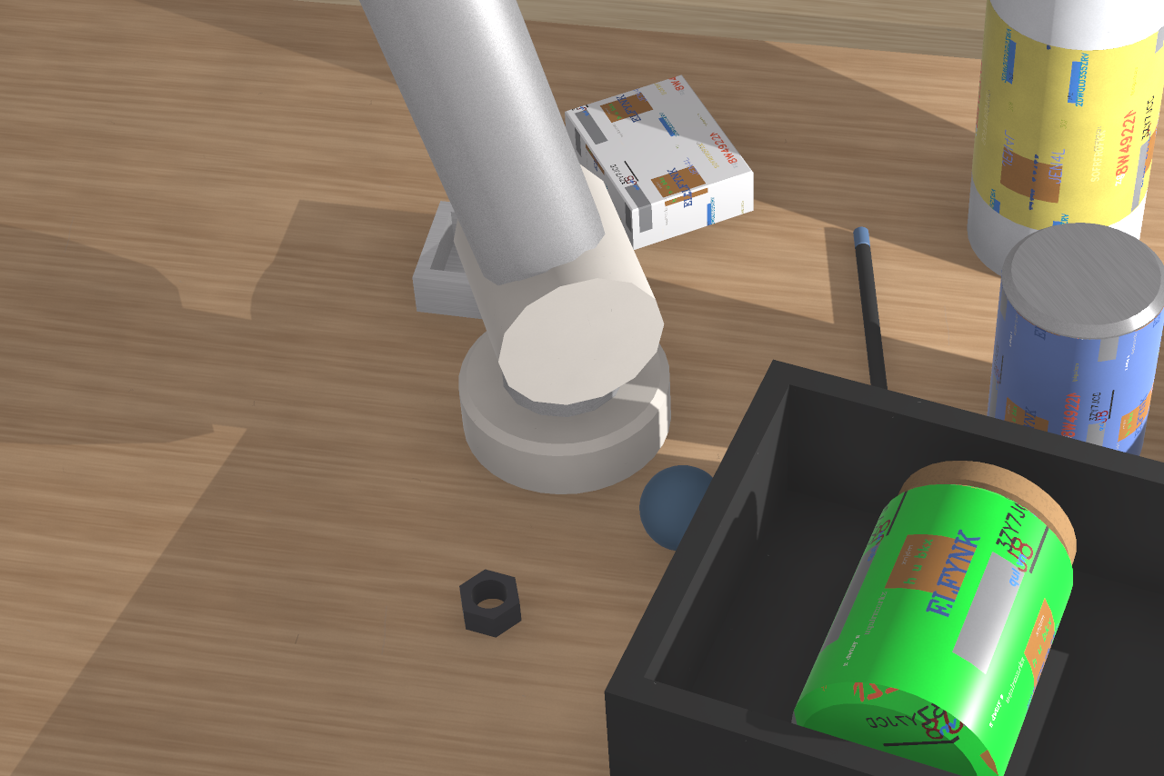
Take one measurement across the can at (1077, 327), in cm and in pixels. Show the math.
Actual size ≈ 9.7 cm
Edge pixels: (1059, 434), (1095, 224)
Size in the image = sqrt((1095 - 1059)^2 + (434 - 224)^2) = 213 px
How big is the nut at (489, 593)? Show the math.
Actual size ≈ 3.2 cm
Edge pixels: (485, 569), (496, 637)
Size in the image = sqrt((496 - 485)^2 + (637 - 569)^2) = 69 px
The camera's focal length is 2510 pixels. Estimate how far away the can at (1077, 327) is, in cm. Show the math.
Depth = focal length * actual size / size in the image = 2510 * 9.7 / 213 = 114.3 cm
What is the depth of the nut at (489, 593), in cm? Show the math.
Depth = focal length * actual size / size in the image = 2510 * 3.2 / 69 = 116.4 cm
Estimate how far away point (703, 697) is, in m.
1.015
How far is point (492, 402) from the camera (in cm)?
118.8
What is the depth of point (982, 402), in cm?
122.1
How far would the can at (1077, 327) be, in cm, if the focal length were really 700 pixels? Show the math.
Depth = focal length * actual size / size in the image = 700 * 9.7 / 213 = 31.9 cm
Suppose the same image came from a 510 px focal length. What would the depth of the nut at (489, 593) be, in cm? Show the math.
Depth = focal length * actual size / size in the image = 510 * 3.2 / 69 = 23.7 cm
